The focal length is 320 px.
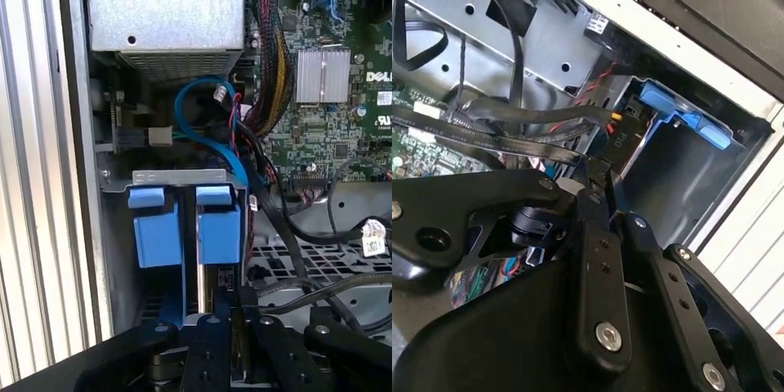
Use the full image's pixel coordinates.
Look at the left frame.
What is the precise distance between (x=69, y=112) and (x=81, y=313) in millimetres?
205

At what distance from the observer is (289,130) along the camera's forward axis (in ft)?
0.919

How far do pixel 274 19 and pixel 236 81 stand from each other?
7.5 cm

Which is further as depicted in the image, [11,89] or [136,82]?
[11,89]

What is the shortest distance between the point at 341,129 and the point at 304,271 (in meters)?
0.136

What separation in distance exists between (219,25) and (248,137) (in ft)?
0.277

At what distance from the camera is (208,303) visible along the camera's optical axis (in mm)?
173

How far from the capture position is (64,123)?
30.3 cm

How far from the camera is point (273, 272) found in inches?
10.02

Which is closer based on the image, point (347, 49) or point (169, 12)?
point (169, 12)

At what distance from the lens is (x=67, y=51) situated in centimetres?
12.9

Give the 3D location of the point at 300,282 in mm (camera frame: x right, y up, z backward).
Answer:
(72, -59, -218)

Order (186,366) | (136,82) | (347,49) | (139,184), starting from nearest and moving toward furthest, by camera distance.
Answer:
(186,366) → (139,184) → (136,82) → (347,49)

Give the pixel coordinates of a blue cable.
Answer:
[209, 142]

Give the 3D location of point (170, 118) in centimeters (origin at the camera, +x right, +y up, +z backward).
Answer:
(-1.7, 5.2, -22.0)

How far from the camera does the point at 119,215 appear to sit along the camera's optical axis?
0.571 feet

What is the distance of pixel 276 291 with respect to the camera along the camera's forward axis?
0.217m

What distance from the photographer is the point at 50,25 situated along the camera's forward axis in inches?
11.27
